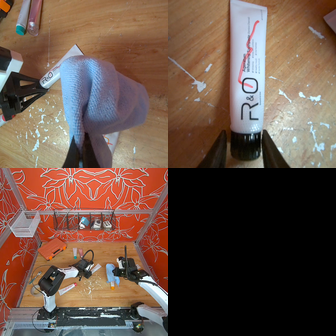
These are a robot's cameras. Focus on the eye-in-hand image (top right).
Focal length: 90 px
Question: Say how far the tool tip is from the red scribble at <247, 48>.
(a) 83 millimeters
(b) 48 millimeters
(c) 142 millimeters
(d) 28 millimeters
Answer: a

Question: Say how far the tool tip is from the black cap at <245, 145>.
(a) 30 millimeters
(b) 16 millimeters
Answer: b

